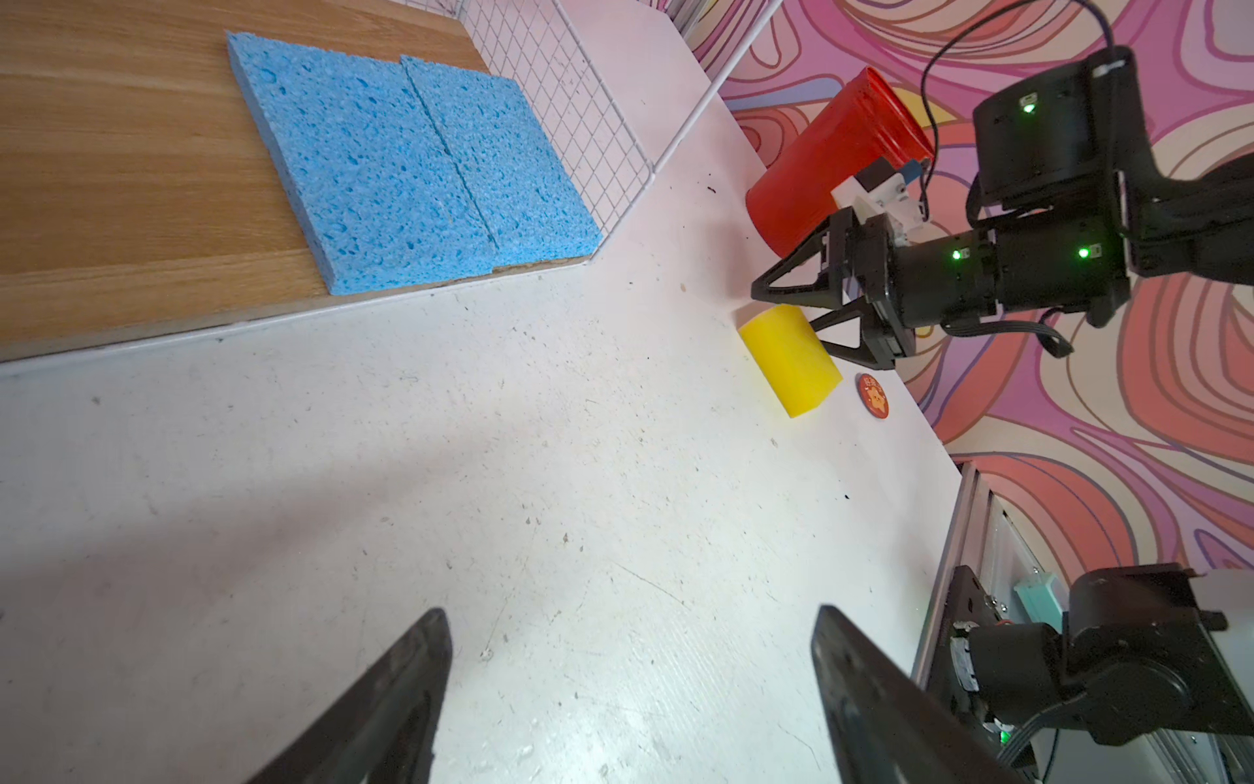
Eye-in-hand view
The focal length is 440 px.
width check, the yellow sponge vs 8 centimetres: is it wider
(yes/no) No.
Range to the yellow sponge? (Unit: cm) 36.3
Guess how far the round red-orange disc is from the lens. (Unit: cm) 47.2
